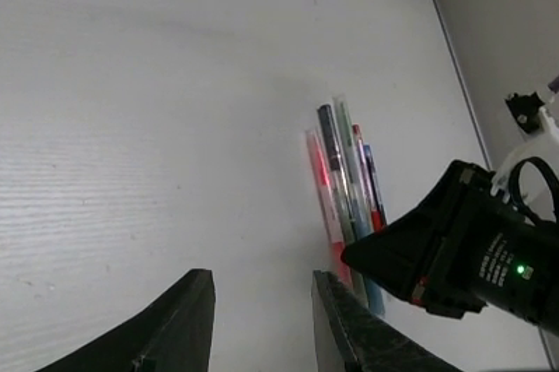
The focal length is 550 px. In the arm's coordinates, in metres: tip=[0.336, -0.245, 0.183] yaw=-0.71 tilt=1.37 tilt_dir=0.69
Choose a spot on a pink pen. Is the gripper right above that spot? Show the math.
Pink pen: at (317, 157)
Going straight down, the gripper lands at: (36, 361)
Gap right in the picture ≈ 0.195 m
Gap up in the picture ≈ 0.189 m
Picture right, in the arm's axes = (cos(yaw), sin(yaw)) = (cos(-0.71), sin(-0.71)) = (0.758, -0.652)
Picture up, in the arm's axes = (-sin(yaw), cos(yaw)) = (0.652, 0.758)
Move = gap right × picture right + gap up × picture up = 0.195 × (0.758, -0.652) + 0.189 × (0.652, 0.758) = (0.271, 0.016) m
New position = tip + move = (0.336, -0.245) + (0.271, 0.016) = (0.607, -0.229) m
Length of the move = √(0.271² + 0.016²) = 0.271 m
Lined up (within 0.02 m)? 0.271 ≥ 0.02, so no
